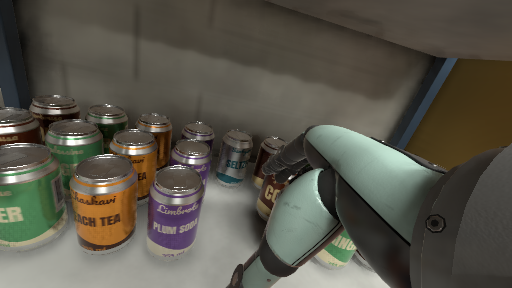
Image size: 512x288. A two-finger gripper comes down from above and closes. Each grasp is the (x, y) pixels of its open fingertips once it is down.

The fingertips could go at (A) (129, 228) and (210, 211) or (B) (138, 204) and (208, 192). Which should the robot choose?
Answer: B

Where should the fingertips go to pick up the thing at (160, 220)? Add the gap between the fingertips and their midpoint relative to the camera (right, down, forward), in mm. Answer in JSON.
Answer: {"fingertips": [[139, 198], [211, 199]], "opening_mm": 87, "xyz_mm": [-101, 70, 266]}

